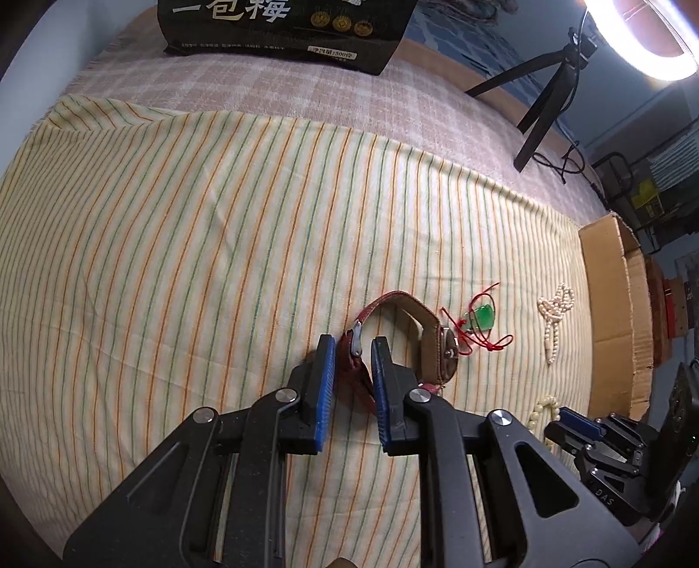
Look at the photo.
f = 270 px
- How much distance separates the camera from the spot at pixel (319, 71)? Round it.
- 7 inches.
- depth from camera for the spot at pixel (454, 364)
Round it.
- 5 inches.
- What depth does the camera see the spot at pixel (141, 337) at? Round it.
- 4 inches.
- Need the closer of the spot at pixel (327, 305) and the spot at pixel (376, 166) to the camera.
- The spot at pixel (327, 305).
- What's the range from the camera to the spot at pixel (501, 309)? Round it.
- 7 inches.
